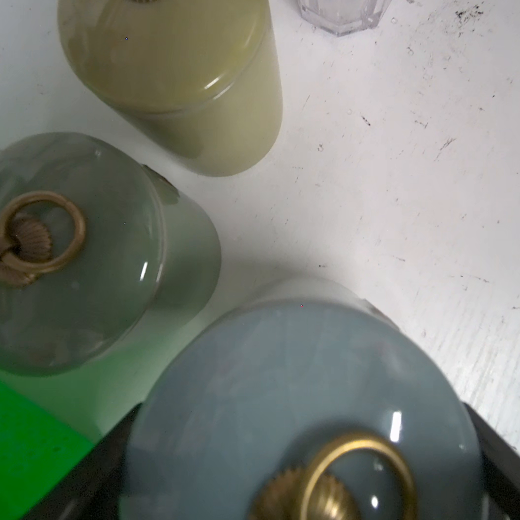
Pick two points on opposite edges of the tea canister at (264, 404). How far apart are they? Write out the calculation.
Actual size ≈ 7.0 cm
Edge pixels: (143, 404), (464, 404)
Size in pixels = 464 - 143 = 321 px
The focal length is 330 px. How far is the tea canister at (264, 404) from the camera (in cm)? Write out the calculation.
Depth = focal length · actual size / size in pixels = 330 · 7.0 / 321 = 7.2 cm
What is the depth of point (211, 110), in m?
0.127
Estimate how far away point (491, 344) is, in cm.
18.4
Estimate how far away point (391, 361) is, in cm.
7.1
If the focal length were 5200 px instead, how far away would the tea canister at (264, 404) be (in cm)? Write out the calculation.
Depth = focal length · actual size / size in pixels = 5200 · 7.0 / 321 = 113.4 cm
